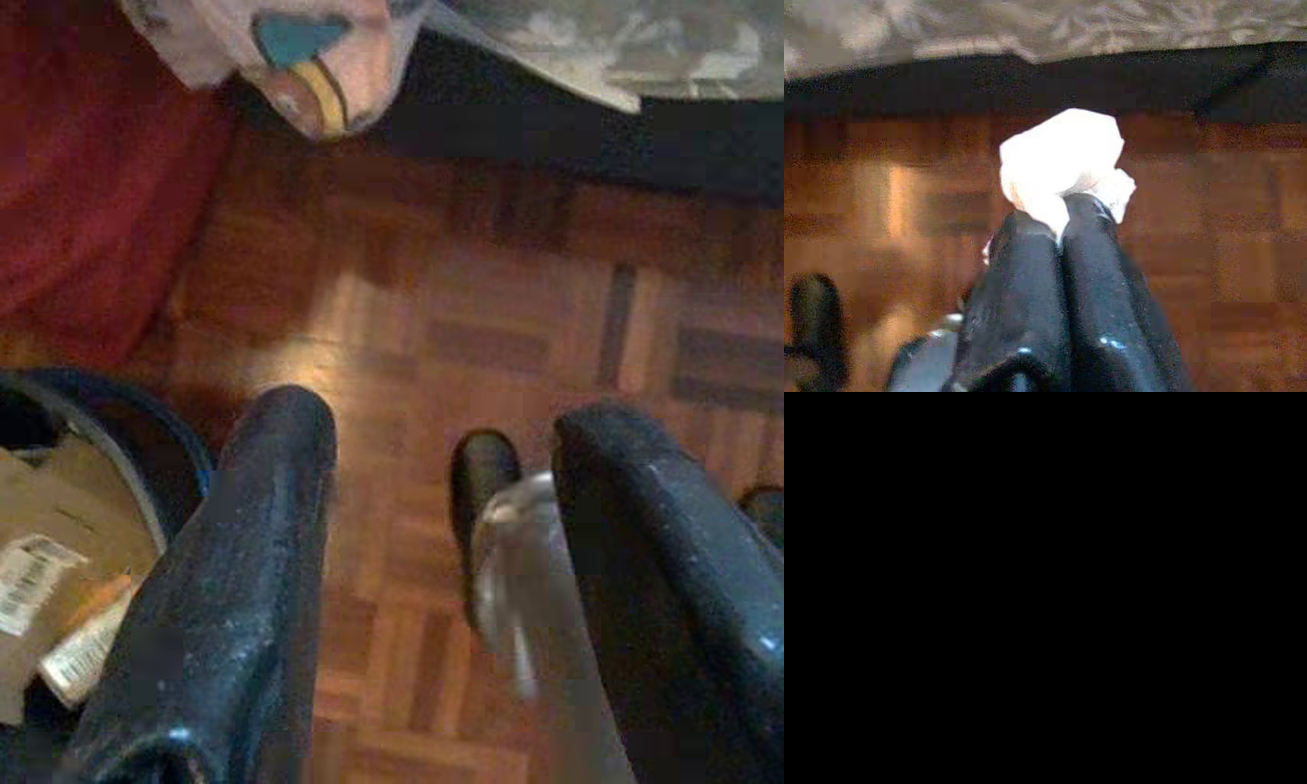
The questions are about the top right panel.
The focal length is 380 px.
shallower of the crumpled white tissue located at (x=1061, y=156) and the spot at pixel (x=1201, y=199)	the crumpled white tissue located at (x=1061, y=156)
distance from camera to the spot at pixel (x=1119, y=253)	7 cm
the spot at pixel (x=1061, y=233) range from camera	8 cm
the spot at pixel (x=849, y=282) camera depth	66 cm
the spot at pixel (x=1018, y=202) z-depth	8 cm
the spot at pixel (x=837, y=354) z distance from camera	63 cm
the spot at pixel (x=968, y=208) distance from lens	69 cm
